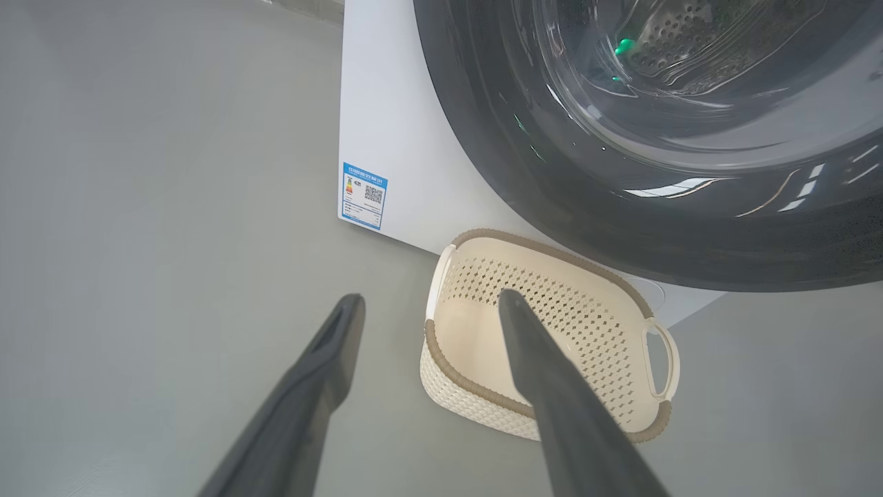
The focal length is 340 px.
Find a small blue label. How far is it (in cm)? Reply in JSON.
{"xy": [363, 195], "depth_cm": 47.1}
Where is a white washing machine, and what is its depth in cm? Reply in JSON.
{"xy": [399, 137], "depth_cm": 39.1}
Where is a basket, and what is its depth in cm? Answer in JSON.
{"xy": [593, 331], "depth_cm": 47.3}
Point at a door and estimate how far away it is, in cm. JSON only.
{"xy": [621, 208], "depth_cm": 33.5}
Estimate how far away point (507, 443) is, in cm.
38.7
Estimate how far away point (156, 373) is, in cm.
34.2
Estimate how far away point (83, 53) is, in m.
0.644
